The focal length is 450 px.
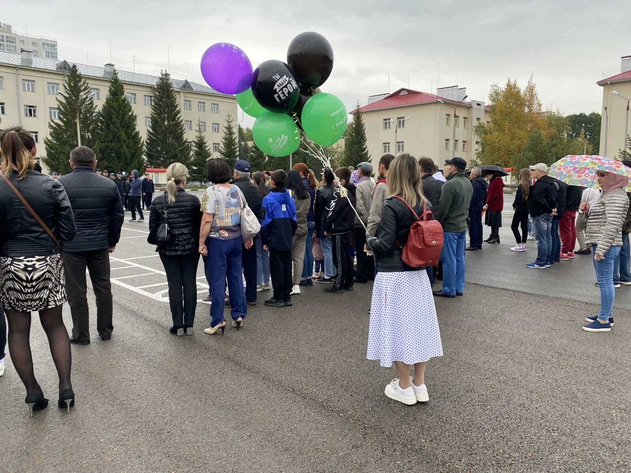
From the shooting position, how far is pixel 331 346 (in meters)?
4.87

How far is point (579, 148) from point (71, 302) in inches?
2524

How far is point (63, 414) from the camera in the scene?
3.50 metres

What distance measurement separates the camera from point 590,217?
548 cm

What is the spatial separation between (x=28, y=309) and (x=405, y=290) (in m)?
2.89

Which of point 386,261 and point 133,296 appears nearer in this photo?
point 386,261

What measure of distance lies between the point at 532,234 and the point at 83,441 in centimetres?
1307

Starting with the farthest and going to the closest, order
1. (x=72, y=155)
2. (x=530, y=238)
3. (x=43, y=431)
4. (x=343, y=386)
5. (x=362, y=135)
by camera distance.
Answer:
(x=362, y=135), (x=530, y=238), (x=72, y=155), (x=343, y=386), (x=43, y=431)

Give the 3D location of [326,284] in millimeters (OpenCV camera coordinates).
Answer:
(196, 844, 7879)

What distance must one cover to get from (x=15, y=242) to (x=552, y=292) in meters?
7.15

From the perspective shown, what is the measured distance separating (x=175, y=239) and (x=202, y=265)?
444 centimetres

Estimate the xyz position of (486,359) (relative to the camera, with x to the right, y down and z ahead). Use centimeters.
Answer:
(170, 123, 451)

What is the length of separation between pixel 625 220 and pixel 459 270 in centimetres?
226

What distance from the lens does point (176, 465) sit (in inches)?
112

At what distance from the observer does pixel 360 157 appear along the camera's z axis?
56438 millimetres

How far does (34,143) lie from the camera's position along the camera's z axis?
3.50 metres

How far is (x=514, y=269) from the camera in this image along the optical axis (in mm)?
8938

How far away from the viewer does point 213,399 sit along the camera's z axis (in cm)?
370

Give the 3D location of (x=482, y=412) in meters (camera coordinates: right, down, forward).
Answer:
(1.28, 1.36, 3.47)

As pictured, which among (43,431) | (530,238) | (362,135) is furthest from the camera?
(362,135)

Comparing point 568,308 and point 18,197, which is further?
point 568,308

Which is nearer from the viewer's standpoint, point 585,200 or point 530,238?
point 585,200

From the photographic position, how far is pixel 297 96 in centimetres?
629
